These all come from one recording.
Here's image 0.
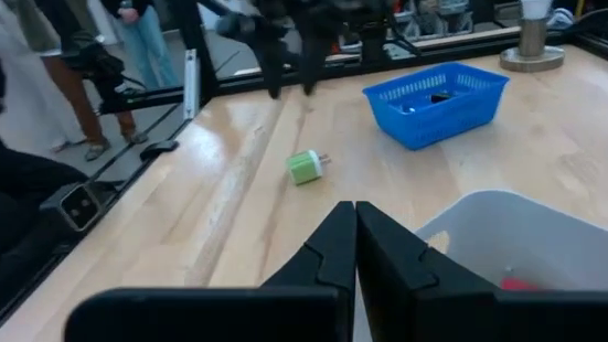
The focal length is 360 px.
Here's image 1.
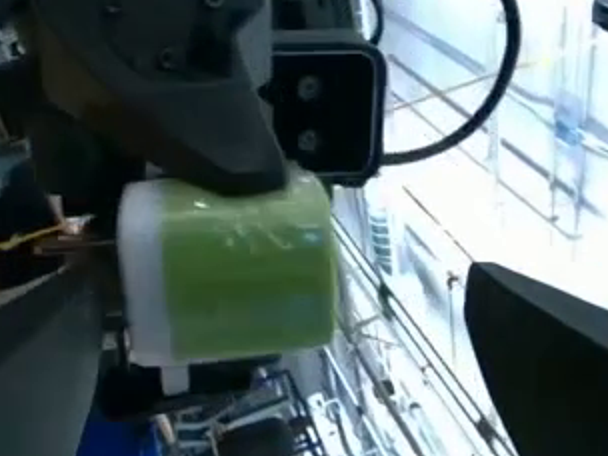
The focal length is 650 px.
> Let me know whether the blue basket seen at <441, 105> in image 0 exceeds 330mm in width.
No
